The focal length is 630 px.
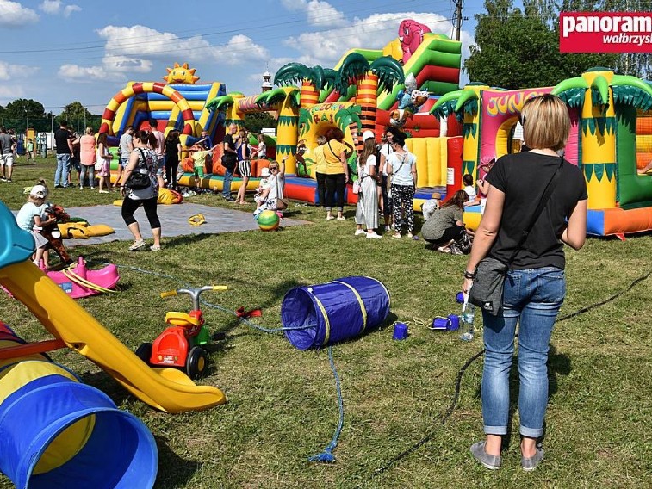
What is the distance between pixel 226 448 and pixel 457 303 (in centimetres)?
351

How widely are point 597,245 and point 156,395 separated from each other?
7.81 m

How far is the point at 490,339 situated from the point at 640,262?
616 centimetres

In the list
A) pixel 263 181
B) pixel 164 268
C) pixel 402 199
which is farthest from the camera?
pixel 263 181

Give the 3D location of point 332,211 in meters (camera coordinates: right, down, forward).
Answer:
(0.15, -0.71, 13.45)

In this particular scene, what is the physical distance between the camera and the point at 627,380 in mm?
4434

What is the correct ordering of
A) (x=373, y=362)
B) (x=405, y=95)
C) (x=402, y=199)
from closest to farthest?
(x=373, y=362)
(x=402, y=199)
(x=405, y=95)

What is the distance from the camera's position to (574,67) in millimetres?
40892

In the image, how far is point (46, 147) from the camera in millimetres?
39649

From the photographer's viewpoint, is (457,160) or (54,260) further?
(457,160)

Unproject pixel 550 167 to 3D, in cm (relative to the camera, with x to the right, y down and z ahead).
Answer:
(108, -37, 304)

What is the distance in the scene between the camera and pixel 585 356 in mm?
4869

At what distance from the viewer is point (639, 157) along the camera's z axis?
39.6 ft

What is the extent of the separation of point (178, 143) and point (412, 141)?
6.48m

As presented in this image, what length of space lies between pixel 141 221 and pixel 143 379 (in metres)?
8.50

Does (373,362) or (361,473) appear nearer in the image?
(361,473)

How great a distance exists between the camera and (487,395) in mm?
3320

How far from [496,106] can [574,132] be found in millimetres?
1500

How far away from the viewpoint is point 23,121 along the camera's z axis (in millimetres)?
48875

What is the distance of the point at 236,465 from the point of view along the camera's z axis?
3282 mm

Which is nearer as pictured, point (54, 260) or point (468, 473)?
point (468, 473)

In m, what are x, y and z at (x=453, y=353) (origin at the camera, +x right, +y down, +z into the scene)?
(1.00, 0.85, 4.93)

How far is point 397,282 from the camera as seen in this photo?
23.8 feet
